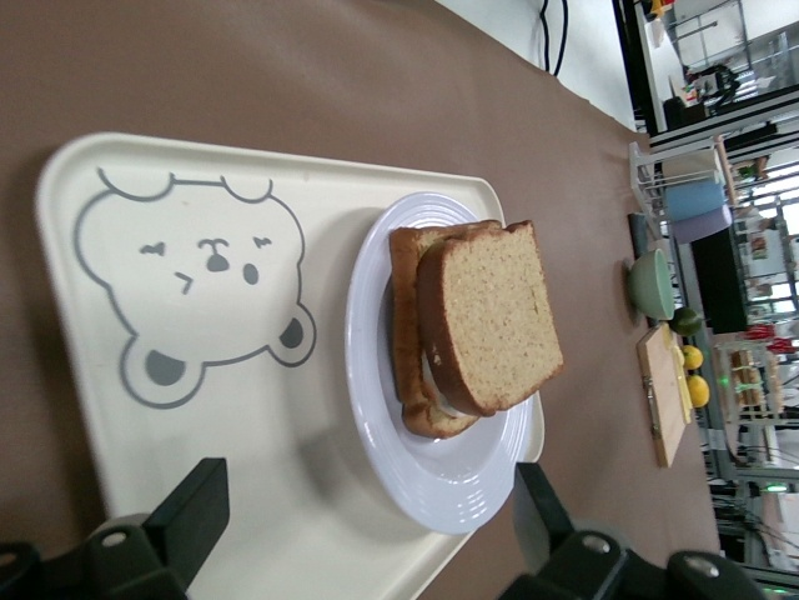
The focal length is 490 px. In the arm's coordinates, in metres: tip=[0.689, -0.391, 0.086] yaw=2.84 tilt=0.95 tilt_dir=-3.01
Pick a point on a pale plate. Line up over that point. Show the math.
Pale plate: pixel (463, 493)
Going straight down, the gripper lands at: (226, 477)
Gap right in the image ≈ 0.160 m
Gap up in the image ≈ -0.020 m
Image right, in the arm's axes = (cos(yaw), sin(yaw)) = (cos(2.84), sin(2.84)) = (-0.955, 0.297)
Image up, in the arm's axes = (-sin(yaw), cos(yaw)) = (-0.297, -0.955)
Move = gap right × image right + gap up × image up = 0.160 × (-0.955, 0.297) + (-0.020) × (-0.297, -0.955) = (-0.147, 0.067) m
New position = tip + move = (0.689, -0.391) + (-0.147, 0.067) = (0.542, -0.324) m
Length of the move = √((-0.147)² + 0.067²) = 0.162 m
Lined up before the move (within 0.02 m)? 0.162 ≥ 0.02, so no
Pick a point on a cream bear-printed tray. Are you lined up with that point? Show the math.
Cream bear-printed tray: pixel (187, 411)
Going straight down, the gripper lands at: (226, 477)
Gap right in the image ≈ -0.023 m
Gap up in the image ≈ 0.029 m
Image right, in the arm's axes = (cos(yaw), sin(yaw)) = (cos(2.84), sin(2.84)) = (-0.955, 0.297)
Image up, in the arm's axes = (-sin(yaw), cos(yaw)) = (-0.297, -0.955)
Move = gap right × image right + gap up × image up = -0.023 × (-0.955, 0.297) + 0.029 × (-0.297, -0.955) = (0.013, -0.035) m
New position = tip + move = (0.689, -0.391) + (0.013, -0.035) = (0.702, -0.426) m
Length of the move = √(0.013² + (-0.035)²) = 0.037 m
Lined up (within 0.02 m)? 0.037 ≥ 0.02, so no
